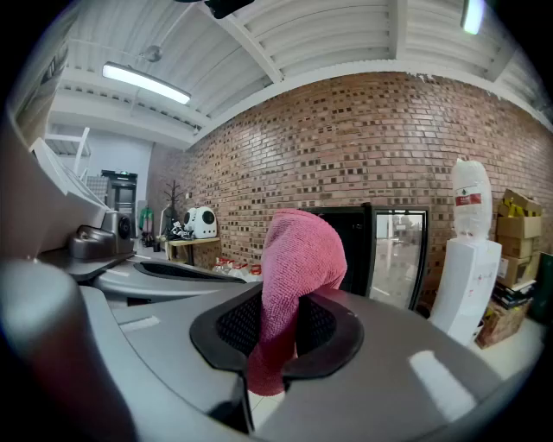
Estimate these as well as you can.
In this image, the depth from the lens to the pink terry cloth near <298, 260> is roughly 0.086 meters.
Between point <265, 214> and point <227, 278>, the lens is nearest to point <227, 278>.
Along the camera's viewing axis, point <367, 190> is 0.863 meters out.
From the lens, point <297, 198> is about 1.141 meters away.
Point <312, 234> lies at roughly 0.097 meters from the camera.
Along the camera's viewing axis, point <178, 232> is 1.296 meters out.
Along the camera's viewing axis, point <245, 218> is 1.441 meters out.
